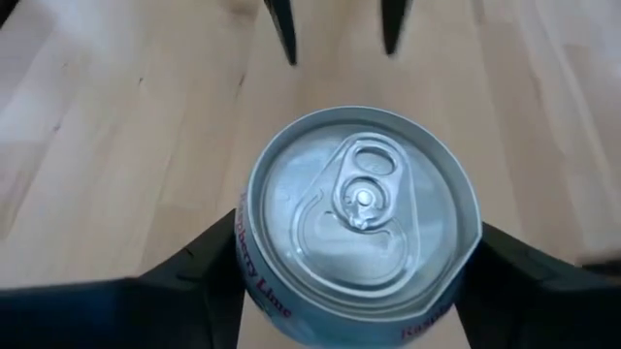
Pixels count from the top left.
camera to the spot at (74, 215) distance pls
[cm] around 21.4 cm
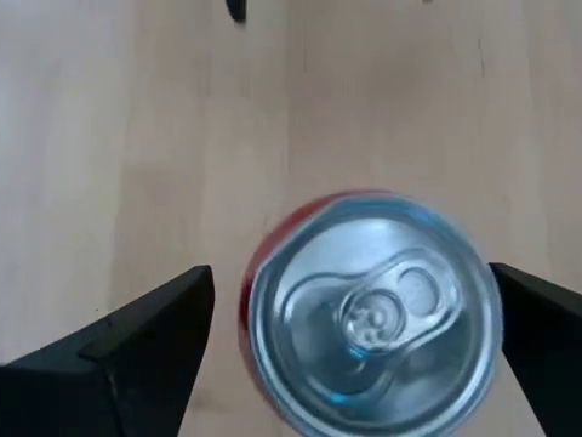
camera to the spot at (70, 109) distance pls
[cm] around 23.1 cm
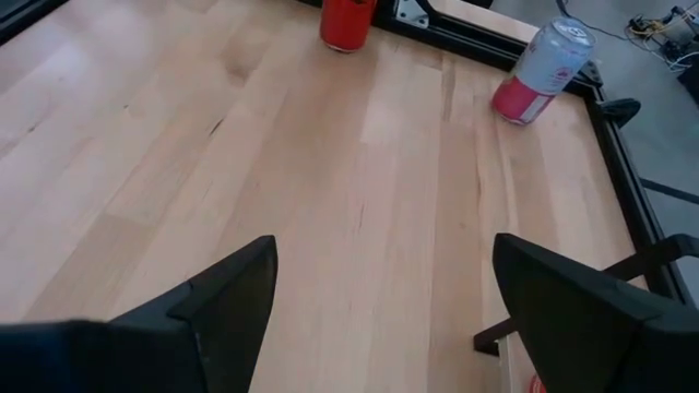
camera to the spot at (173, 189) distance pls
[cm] around 30.1 cm
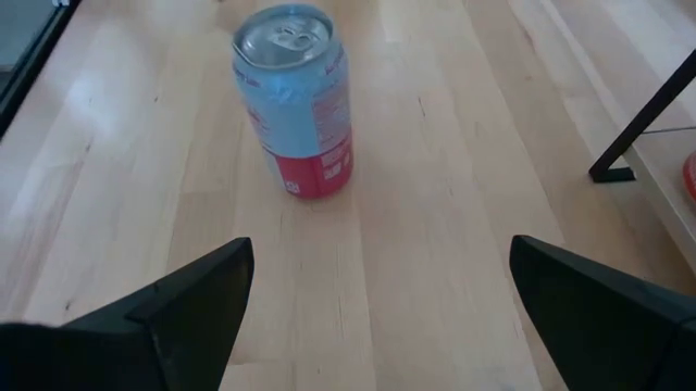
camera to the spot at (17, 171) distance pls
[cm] around 29.9 cm
